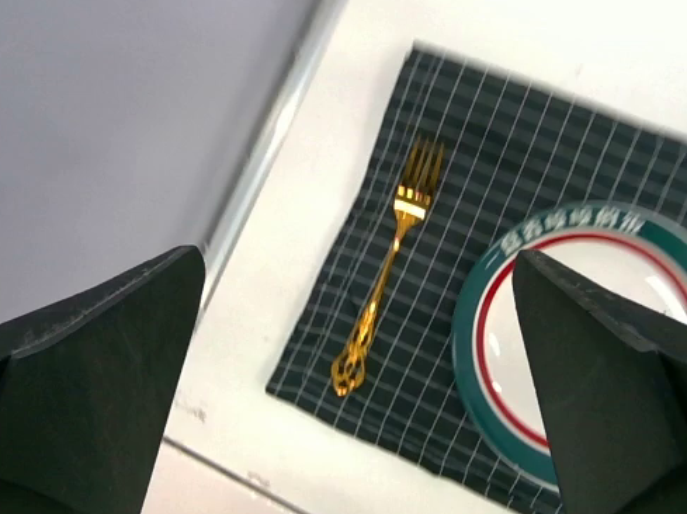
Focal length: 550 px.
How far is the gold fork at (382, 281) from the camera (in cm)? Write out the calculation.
Physical span: about 20.2 cm
Edge pixels: (341, 394), (434, 141)
Apparent span = sqrt((434 - 341)^2 + (394 - 141)^2) = 270 px
Distance from the camera = focal length * physical span / apparent span = 550 * 20.2 / 270 = 41.1 cm
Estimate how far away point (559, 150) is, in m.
0.403
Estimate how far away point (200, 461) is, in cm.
41.9
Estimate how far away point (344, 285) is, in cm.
41.7
